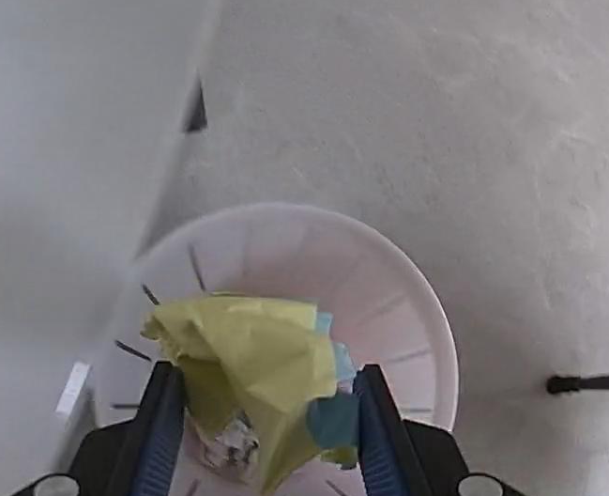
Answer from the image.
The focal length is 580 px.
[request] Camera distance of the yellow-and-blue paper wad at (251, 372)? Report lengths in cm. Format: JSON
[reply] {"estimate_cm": 10.5}
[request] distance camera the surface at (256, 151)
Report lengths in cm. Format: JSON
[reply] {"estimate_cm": 100.8}
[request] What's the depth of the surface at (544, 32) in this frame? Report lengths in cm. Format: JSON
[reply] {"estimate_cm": 121.2}
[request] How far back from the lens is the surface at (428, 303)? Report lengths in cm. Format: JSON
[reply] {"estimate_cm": 40.9}
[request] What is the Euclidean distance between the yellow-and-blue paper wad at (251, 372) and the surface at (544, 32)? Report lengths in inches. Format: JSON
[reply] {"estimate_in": 53.4}
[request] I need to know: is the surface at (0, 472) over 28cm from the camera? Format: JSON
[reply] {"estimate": false}
